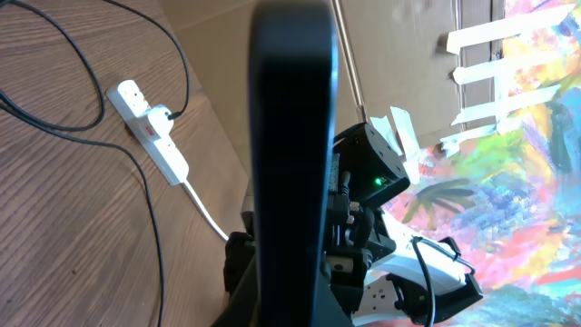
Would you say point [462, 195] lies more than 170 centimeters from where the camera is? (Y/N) N
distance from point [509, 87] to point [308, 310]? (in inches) 44.2 inches
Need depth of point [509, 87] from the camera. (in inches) 36.0 inches
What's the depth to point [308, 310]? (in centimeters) 6.4 centimeters
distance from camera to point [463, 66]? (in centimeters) 87.3 centimeters
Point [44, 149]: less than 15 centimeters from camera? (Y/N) N
